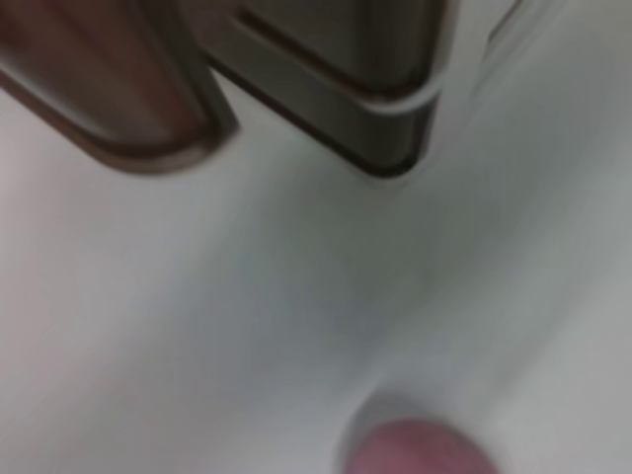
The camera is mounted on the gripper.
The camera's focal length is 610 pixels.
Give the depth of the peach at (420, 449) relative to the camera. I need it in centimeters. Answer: Maybe 28.4 centimeters.
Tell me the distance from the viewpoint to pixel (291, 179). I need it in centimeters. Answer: Depth: 30.6 centimeters.
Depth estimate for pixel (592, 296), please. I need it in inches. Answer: Looks like 11.5 inches.
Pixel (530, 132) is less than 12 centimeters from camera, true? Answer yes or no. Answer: No.
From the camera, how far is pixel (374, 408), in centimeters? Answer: Looks like 29.4 centimeters.
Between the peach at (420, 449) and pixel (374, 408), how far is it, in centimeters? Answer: Best guess: 2.7 centimeters.
